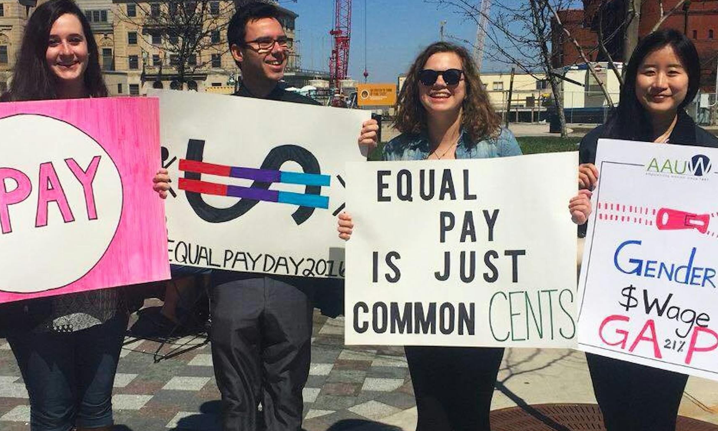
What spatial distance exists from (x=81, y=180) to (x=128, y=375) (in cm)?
248

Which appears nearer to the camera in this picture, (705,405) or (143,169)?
(143,169)

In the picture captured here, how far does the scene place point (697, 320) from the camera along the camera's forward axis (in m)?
2.57

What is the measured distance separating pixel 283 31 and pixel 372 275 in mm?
976

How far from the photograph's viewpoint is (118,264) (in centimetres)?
274

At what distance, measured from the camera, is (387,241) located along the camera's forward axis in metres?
2.77

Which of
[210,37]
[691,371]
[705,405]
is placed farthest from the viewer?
[210,37]

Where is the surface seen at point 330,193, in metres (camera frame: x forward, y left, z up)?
(2.95, 0.11, 0.09)

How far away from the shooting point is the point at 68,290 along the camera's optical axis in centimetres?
261

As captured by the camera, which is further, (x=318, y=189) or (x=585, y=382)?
(x=585, y=382)

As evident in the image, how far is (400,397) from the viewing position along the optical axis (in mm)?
4470

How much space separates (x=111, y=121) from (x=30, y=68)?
0.33 m

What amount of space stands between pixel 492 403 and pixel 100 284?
2.48m

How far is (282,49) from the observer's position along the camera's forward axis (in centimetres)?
283

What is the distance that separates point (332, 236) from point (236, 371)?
2.09 ft

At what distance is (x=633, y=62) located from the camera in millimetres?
2572

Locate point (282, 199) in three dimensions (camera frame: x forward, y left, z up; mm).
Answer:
(2923, 303, 64)

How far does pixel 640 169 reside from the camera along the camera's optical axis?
2.57 meters

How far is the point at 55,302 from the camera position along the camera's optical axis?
8.60ft

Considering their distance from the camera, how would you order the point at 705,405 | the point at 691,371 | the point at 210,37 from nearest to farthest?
the point at 691,371 < the point at 705,405 < the point at 210,37

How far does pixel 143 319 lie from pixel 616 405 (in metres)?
3.74

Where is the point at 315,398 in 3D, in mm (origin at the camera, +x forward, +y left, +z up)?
(4467, 264, -1104)

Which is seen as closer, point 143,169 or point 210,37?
point 143,169
